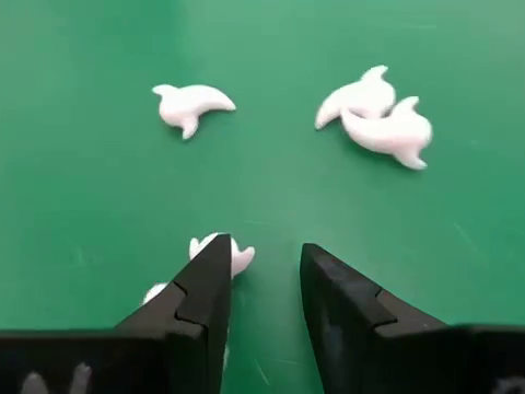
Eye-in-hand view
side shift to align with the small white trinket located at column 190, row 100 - left 1.1 in
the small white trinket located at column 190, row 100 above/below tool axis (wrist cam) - up 1.6 in
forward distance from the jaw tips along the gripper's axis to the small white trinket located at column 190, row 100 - 2.3 in
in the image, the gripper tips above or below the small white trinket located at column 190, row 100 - below
